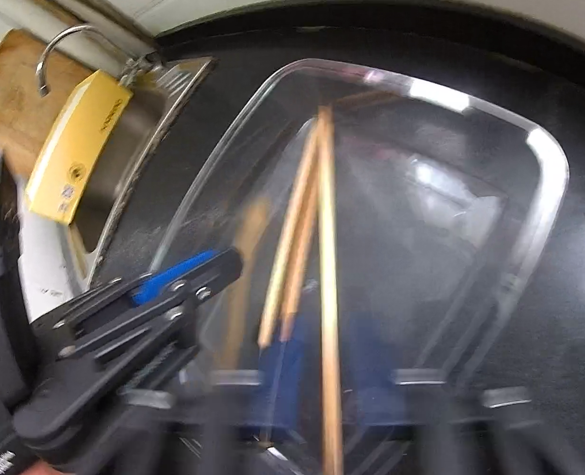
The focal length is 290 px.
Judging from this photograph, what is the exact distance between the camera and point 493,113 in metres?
0.113

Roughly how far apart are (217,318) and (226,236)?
66 millimetres

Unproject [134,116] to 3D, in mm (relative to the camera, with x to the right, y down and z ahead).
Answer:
(-300, -224, 455)

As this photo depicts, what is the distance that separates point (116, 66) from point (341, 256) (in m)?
0.900

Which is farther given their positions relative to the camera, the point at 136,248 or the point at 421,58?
the point at 136,248

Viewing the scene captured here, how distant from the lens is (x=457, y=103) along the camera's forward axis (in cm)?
12.7

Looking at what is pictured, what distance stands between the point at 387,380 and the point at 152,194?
0.336 meters

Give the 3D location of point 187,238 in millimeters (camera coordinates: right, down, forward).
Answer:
(-82, 0, 217)

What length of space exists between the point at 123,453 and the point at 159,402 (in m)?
0.019

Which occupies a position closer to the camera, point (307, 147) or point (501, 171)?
point (501, 171)

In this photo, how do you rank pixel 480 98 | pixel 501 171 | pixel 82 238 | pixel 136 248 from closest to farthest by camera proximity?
pixel 501 171
pixel 480 98
pixel 136 248
pixel 82 238

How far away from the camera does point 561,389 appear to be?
93 millimetres

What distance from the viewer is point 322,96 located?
0.201 metres

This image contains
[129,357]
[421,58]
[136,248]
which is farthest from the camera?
[136,248]

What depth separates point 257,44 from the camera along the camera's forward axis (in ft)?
1.039

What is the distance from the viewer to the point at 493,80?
158mm

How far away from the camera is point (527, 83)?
14.3 cm

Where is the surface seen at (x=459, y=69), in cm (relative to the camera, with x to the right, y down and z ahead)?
(12.6, -13.6, 17.4)

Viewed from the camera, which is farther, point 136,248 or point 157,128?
point 157,128

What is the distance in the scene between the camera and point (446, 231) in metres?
0.153

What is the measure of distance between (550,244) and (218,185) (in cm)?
22.7

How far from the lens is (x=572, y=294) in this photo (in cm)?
10.5

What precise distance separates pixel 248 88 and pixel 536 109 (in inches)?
10.86
